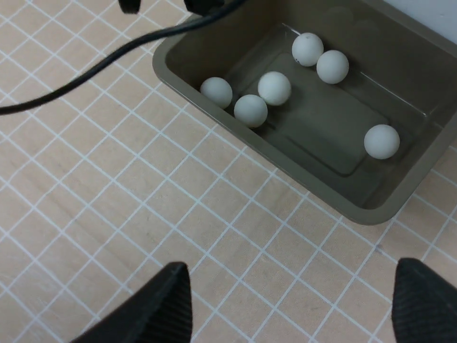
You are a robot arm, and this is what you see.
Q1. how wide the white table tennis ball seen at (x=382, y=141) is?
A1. 3.9 centimetres

